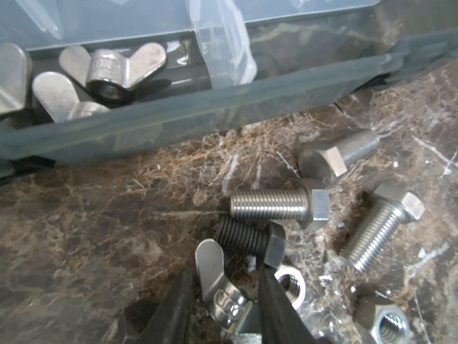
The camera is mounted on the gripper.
Does the gripper's pointing line pass within 2 in of the black screw at column 246, row 240?

yes

Going by the image alone, is the wing nut at column 220, row 294 on the right or the left of the hex nut at column 290, row 285?

left

Image-space vertical direction of the wing nut at column 220, row 294 relative to the black screw at column 246, row 240: up or down?

down

Quick one: down or up in the image to get the gripper lined up with the hex nut at column 290, row 285?

down

